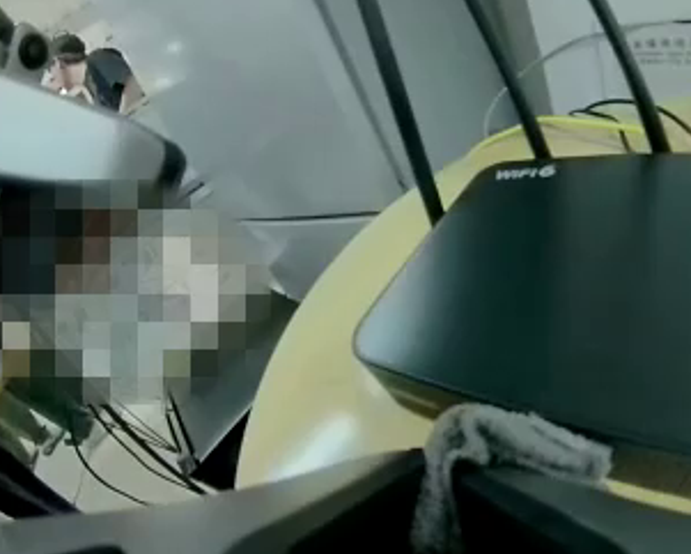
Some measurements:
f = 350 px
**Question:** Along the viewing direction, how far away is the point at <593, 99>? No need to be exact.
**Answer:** approx. 39 cm

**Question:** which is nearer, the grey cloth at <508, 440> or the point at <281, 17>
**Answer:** the grey cloth at <508, 440>

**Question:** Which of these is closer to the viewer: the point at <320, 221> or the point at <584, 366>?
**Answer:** the point at <584, 366>

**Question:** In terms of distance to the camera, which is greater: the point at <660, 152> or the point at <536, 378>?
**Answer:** the point at <660, 152>

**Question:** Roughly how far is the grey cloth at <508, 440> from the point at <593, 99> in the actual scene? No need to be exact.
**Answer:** approx. 53 cm

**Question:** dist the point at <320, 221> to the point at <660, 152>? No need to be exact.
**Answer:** approx. 46 cm

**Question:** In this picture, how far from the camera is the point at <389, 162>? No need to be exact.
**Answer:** approx. 43 cm

